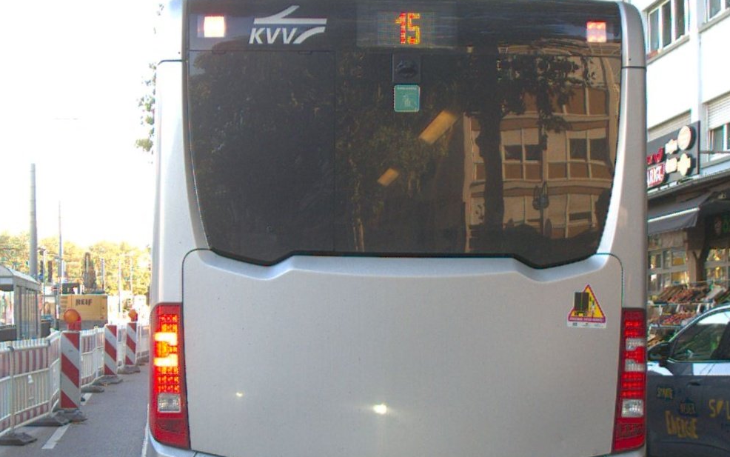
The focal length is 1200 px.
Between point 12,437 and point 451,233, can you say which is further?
point 12,437

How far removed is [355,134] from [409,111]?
0.92 feet

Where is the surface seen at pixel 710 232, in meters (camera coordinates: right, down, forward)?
(7.31, 0.11, 25.97)

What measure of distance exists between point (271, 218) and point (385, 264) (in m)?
0.59

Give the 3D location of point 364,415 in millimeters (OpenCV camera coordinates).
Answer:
(-1, 859, 5764)

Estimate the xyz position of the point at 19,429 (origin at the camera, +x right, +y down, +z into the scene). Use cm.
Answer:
(-397, 219, 1341)

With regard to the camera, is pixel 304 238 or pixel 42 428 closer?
pixel 304 238

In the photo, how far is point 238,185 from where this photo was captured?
5772 mm

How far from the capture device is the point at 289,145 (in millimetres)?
5819

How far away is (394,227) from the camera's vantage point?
19.0 ft

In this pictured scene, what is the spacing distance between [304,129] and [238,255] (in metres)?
0.74

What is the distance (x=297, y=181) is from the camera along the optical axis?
18.9 feet

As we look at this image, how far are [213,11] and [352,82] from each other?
759mm

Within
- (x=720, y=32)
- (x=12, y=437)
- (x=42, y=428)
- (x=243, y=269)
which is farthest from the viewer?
(x=720, y=32)

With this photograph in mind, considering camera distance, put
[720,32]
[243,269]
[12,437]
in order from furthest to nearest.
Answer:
[720,32] > [12,437] > [243,269]

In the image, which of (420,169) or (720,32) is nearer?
(420,169)

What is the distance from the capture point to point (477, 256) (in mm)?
5843

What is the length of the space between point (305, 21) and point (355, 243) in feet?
3.44

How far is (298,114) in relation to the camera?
5825 millimetres

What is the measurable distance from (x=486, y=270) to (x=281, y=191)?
3.47 ft

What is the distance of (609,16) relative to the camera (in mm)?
6053

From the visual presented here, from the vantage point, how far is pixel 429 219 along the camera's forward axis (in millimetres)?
5849

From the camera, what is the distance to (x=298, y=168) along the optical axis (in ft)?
19.0
